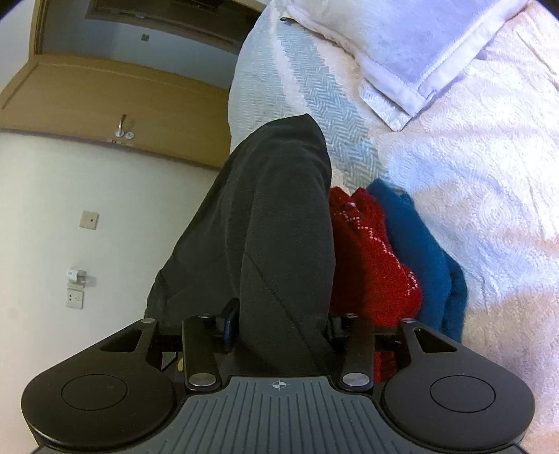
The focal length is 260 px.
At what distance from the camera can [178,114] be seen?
4.655ft

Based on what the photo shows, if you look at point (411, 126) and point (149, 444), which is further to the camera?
point (411, 126)

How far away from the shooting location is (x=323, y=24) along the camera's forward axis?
0.960 feet

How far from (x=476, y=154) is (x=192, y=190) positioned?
1416 mm

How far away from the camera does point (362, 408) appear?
4.6cm

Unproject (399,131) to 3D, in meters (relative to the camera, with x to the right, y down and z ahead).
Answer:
(0.133, -0.121, 0.243)

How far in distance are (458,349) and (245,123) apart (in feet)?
1.75

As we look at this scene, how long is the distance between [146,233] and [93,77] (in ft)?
3.95

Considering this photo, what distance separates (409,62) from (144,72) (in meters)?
1.91

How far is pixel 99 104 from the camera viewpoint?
112.6cm

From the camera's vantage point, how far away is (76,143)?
1.06 metres

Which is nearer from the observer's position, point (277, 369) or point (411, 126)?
point (277, 369)

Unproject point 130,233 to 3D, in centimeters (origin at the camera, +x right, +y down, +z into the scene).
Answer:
(-71.6, -4.6, 112.9)

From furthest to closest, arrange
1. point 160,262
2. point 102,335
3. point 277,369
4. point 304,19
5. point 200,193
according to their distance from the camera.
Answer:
point 200,193 → point 160,262 → point 102,335 → point 304,19 → point 277,369

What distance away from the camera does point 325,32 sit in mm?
307

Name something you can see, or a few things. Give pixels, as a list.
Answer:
- red knitted sweater [367,255]

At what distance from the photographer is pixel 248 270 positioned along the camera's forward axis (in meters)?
0.11

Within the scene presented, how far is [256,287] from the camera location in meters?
0.10
